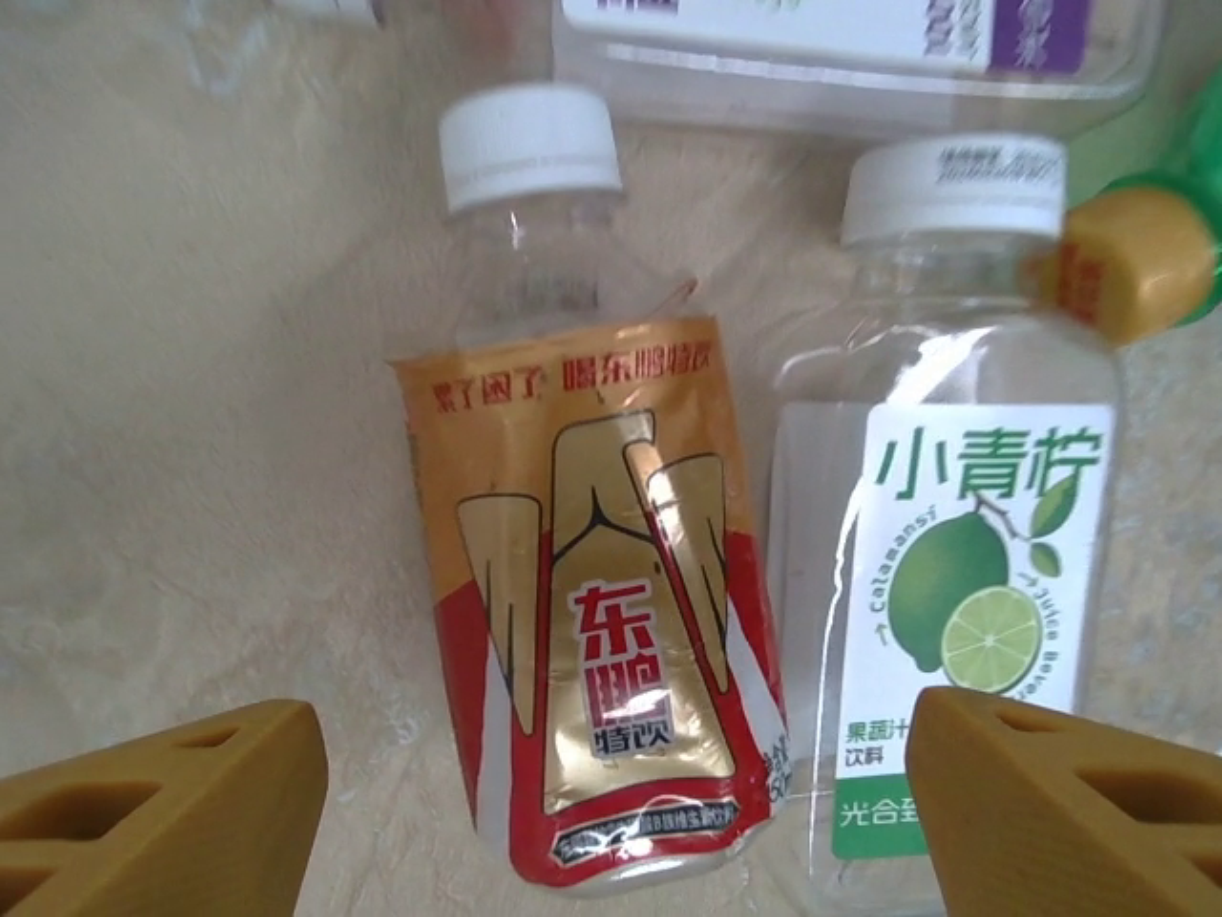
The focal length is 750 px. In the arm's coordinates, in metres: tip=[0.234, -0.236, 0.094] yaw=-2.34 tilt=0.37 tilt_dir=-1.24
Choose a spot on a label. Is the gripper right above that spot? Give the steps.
Label: pixel (978, 497)
Going straight down, the gripper lands at: (584, 656)
Offset right in the image ~ 0.077 m
Offset up in the image ~ 0.020 m
Image right, in the arm's axes = (cos(yaw), sin(yaw)) = (cos(-2.34), sin(-2.34)) = (-0.696, -0.718)
Image up, in the arm's axes = (-sin(yaw), cos(yaw)) = (0.718, -0.696)
Move = offset right * image right + offset up * image up = 0.077 * (-0.696, -0.718) + 0.020 * (0.718, -0.696) = (-0.039, -0.069) m
Target = tip + move = (0.234, -0.236) + (-0.039, -0.069) = (0.195, -0.305) m
Length of the move = sqrt((-0.039)**2 + (-0.069)**2) = 0.079 m
Lined up (within 0.02 m)? 0.079 >= 0.02, so no
